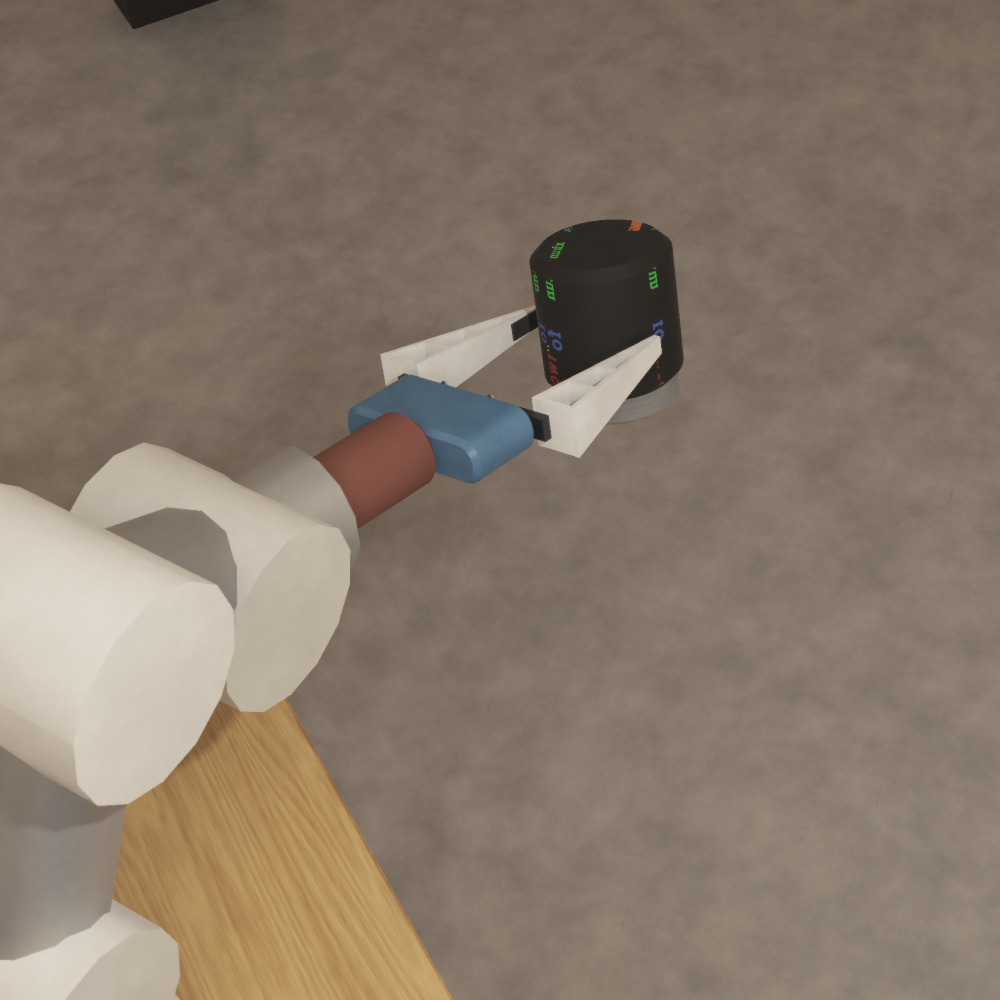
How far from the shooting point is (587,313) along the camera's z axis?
3.816 ft

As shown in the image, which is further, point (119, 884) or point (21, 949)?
point (119, 884)

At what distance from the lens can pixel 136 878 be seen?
1104 mm

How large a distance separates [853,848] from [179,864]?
107.9 cm

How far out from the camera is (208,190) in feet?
9.070

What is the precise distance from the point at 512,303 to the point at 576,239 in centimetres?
139.5

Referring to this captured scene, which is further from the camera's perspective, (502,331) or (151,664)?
(502,331)

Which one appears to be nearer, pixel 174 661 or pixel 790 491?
pixel 174 661

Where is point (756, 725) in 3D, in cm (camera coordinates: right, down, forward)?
(26.2, 23.0, 214.9)

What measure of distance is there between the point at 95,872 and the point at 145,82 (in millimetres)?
2203

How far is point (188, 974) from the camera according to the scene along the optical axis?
1.065 meters

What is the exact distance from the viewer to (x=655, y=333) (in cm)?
117.7

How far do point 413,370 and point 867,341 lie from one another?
4.692 feet

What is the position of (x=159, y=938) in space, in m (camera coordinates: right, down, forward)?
(-0.148, 0.190, 0.914)

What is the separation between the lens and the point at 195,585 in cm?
82.6

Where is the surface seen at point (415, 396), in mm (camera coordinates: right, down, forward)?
(-45, -55, 1127)

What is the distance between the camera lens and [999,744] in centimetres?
211.5

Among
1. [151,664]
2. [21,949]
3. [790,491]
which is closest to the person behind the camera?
[151,664]

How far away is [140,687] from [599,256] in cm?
45.1

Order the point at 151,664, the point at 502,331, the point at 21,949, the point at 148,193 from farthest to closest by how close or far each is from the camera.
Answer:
the point at 148,193 > the point at 502,331 > the point at 21,949 > the point at 151,664

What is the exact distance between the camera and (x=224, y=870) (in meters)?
1.104

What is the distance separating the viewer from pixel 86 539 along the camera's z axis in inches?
32.88

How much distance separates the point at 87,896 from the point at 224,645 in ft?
0.401
